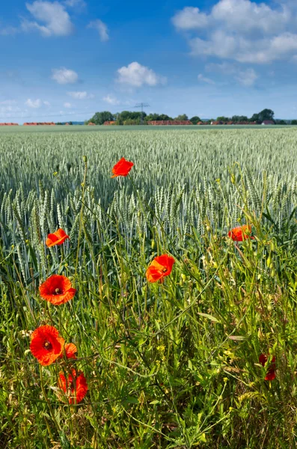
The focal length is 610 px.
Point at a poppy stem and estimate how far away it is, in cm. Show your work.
Location: (81, 212)
Edge pixels: (74, 278), (86, 157)
Span in pixels = sqrt((86 - 74)^2 + (278 - 157)^2) = 122 px
Real span: about 23.6 cm
Depth = focal length * real span / span in pixels = 610 * 23.6 / 122 = 118.0 cm
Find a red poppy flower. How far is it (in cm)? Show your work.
Location: (46, 344)
Edge pixels: (46, 325), (46, 365)
Span in pixels = 365 - 325 = 40 px
Real span: about 7.6 cm
Depth = focal length * real span / span in pixels = 610 * 7.6 / 40 = 115.9 cm
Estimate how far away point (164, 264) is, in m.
1.182
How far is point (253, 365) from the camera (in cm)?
118.9
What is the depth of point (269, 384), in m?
1.189
